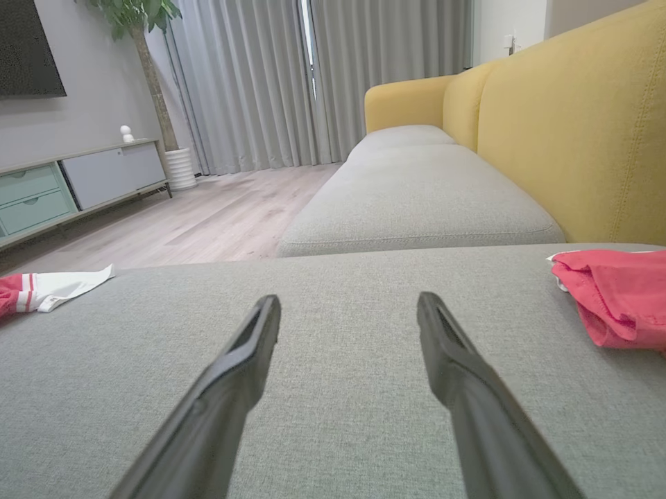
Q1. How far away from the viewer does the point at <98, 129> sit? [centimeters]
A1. Approximately 279.3 cm.

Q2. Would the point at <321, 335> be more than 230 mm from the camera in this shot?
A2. Yes.

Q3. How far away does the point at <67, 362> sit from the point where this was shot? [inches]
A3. Approximately 12.3 in.

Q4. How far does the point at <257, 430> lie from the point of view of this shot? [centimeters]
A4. Approximately 21.5 cm.

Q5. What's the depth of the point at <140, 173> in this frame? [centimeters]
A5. Approximately 271.0 cm.

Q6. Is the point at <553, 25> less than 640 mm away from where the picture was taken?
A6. No.

